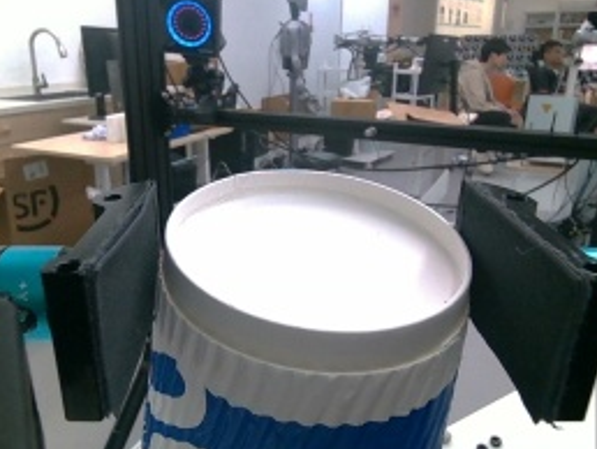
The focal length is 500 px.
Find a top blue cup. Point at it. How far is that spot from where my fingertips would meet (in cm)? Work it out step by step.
Where the fingertips would meet: at (306, 245), depth ≈ 11.4 cm
Top blue cup: at (311, 318), depth ≈ 7.7 cm
Forward = object depth - fingertip depth = 7.7 - 11.4 = -3.7 cm
Right of the fingertips ≈ -0.2 cm
Down from the fingertips ≈ 0.9 cm
Straight-line distance = √(forward² + right² + down²) = √((-3.7)² + (-0.2)² + 0.9²) = 3.8 cm
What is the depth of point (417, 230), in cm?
10.5
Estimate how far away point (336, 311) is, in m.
0.079
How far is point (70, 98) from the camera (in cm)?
295.8
